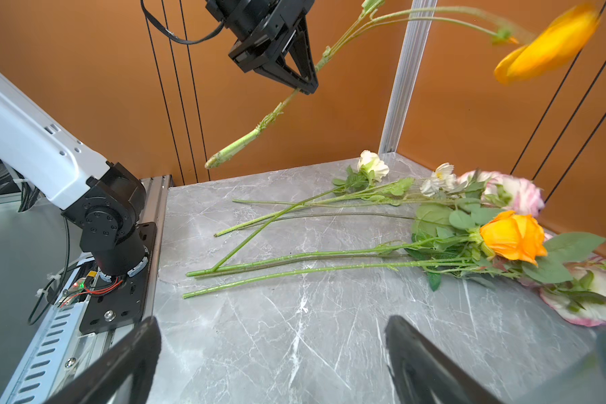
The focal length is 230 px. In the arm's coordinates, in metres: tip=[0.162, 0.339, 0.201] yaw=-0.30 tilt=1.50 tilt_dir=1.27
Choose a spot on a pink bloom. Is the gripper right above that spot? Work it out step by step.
Pink bloom: at (528, 204)
Going straight down, the gripper lands: below the picture
Gap right in the picture ≈ 0.370 m
Gap up in the picture ≈ 0.217 m
Picture right, in the arm's axes = (cos(yaw), sin(yaw)) = (cos(-0.30), sin(-0.30)) = (0.955, -0.296)
Picture up, in the arm's axes = (-sin(yaw), cos(yaw)) = (0.296, 0.955)
Move = gap right * picture right + gap up * picture up = 0.370 * (0.955, -0.296) + 0.217 * (0.296, 0.955) = (0.418, 0.098) m
Goal = tip + move = (0.162, 0.339) + (0.418, 0.098) = (0.580, 0.437) m
Distance to move = sqrt(0.418^2 + 0.098^2) = 0.429 m
Lined up (within 0.02 m)? 0.429 >= 0.02, so no
